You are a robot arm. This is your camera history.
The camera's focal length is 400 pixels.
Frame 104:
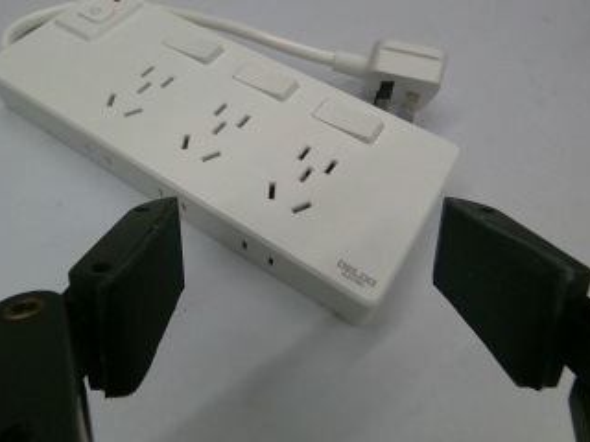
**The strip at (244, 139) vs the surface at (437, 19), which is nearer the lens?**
The strip at (244, 139).

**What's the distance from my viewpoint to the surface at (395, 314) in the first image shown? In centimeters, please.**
16cm.

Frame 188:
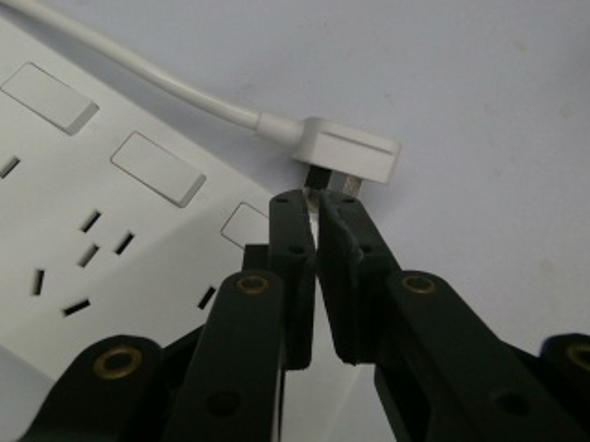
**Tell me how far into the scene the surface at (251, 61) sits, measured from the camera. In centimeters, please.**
18cm.

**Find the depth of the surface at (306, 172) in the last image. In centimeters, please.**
17cm.

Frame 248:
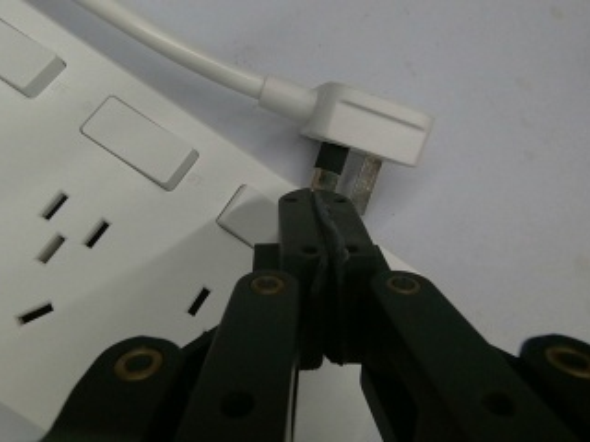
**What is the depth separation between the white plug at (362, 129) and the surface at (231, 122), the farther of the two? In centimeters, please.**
2cm.

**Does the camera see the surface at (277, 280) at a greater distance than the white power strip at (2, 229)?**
No.

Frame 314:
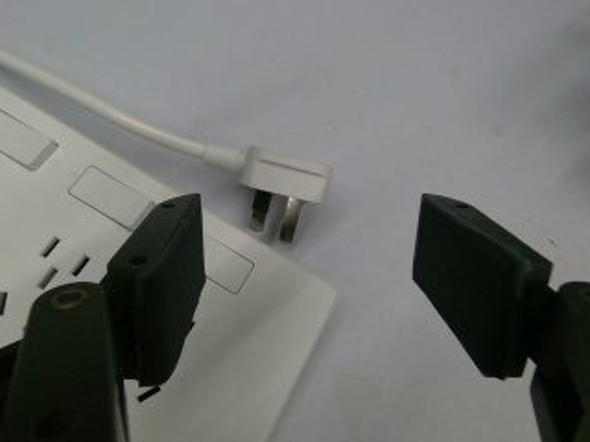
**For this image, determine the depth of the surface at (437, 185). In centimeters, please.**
21cm.

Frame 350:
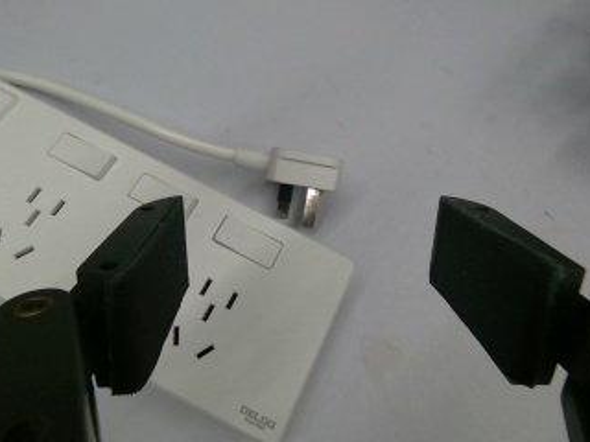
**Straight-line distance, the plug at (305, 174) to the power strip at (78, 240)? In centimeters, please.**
11cm.

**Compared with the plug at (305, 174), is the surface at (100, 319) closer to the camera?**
Yes.

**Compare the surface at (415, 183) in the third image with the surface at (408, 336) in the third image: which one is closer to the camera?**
The surface at (408, 336) in the third image.

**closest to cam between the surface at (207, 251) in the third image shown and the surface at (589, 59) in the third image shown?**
The surface at (207, 251) in the third image shown.

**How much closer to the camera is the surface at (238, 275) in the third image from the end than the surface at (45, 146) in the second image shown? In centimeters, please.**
2cm.

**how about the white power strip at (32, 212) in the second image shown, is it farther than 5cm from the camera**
Yes.

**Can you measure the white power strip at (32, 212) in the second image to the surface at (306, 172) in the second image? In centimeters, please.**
10cm.

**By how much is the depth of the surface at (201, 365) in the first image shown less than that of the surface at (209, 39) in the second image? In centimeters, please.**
3cm.

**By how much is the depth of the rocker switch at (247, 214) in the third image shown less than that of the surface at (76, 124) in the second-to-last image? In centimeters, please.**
7cm.

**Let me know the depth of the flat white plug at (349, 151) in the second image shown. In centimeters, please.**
14cm.

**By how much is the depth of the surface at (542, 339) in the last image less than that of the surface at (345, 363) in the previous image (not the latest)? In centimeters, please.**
10cm.

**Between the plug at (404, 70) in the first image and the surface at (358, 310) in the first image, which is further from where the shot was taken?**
The plug at (404, 70) in the first image.

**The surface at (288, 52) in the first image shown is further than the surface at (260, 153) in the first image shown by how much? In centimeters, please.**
4cm.

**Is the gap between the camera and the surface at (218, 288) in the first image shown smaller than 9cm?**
No.

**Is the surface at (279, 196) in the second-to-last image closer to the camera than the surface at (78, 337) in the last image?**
No.

